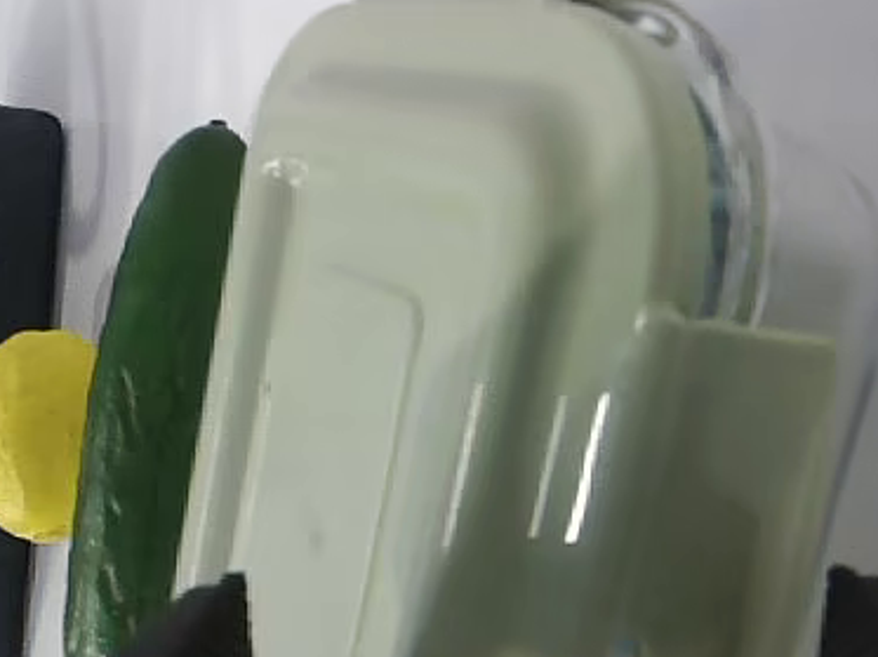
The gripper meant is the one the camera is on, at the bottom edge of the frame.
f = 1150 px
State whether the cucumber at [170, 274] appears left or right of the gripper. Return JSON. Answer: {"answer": "left"}
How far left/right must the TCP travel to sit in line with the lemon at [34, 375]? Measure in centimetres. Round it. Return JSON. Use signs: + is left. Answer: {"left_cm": 15}
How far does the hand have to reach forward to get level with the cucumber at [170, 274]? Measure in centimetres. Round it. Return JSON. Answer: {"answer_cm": 18}
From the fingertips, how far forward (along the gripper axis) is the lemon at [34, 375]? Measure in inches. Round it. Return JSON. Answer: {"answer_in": 10}
